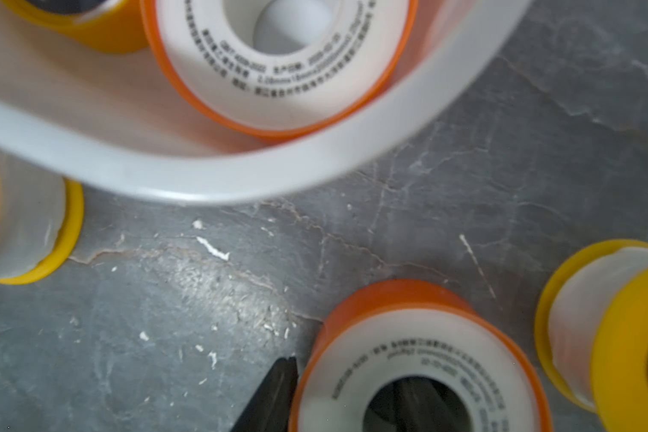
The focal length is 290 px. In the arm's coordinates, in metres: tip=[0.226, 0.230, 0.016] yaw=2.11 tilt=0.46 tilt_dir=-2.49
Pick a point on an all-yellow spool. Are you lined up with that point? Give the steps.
All-yellow spool: at (108, 29)
Going straight down, the gripper lands at: (345, 371)
Offset right in the image ≈ -0.073 m
Offset up in the image ≈ 0.101 m
Image right, in the arm's axes = (cos(yaw), sin(yaw)) = (cos(2.11), sin(2.11)) = (-0.513, 0.858)
Image up, in the arm's axes = (-sin(yaw), cos(yaw)) = (-0.858, -0.513)
Move = offset right × image right + offset up × image up = -0.073 × (-0.513, 0.858) + 0.101 × (-0.858, -0.513) = (-0.049, -0.114) m
Target = tip + move = (0.226, 0.230) + (-0.049, -0.114) = (0.177, 0.116) m
Distance to move = √((-0.049)² + (-0.114)²) = 0.124 m
Lined up (within 0.02 m)? 0.124 ≥ 0.02, so no
